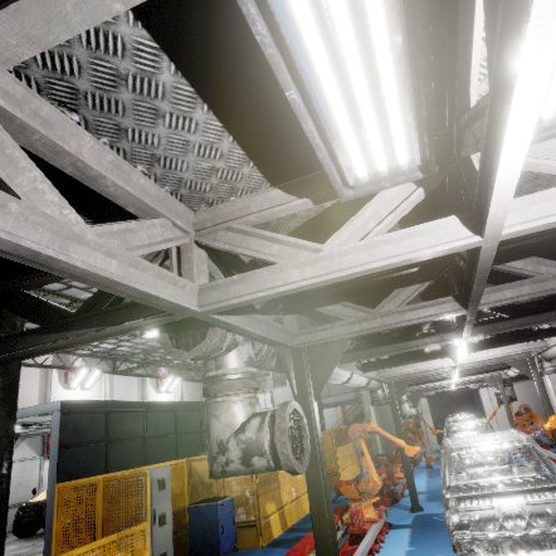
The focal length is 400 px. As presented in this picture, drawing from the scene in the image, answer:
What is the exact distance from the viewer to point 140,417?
16.5 meters

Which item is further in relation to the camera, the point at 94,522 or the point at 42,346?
the point at 94,522

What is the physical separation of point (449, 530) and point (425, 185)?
4.84m

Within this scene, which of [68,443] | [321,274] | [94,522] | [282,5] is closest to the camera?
[282,5]

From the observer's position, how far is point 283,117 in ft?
7.63

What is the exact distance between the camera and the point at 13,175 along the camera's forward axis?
1.84 metres

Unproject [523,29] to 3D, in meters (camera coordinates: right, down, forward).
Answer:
(0.65, -0.65, 1.02)

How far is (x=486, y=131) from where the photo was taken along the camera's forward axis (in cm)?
163

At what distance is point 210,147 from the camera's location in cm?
250

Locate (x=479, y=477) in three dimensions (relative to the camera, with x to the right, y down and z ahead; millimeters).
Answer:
(4354, 4289, 8278)

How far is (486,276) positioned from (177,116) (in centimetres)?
240

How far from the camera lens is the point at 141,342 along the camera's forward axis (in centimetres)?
2648

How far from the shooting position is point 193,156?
101 inches

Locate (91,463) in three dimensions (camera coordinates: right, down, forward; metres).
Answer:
(-6.15, 6.19, 13.88)

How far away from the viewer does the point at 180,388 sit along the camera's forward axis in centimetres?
3513

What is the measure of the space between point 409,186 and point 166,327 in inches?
90.4

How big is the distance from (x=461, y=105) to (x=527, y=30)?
1157 millimetres

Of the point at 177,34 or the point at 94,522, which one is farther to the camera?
the point at 94,522

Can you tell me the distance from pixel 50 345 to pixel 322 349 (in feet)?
8.59

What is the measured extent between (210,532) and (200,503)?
2.17 ft

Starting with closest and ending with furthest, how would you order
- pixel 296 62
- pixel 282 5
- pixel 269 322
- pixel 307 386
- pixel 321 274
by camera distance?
1. pixel 282 5
2. pixel 296 62
3. pixel 321 274
4. pixel 269 322
5. pixel 307 386

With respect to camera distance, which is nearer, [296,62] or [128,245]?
[296,62]

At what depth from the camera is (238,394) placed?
3.56 m
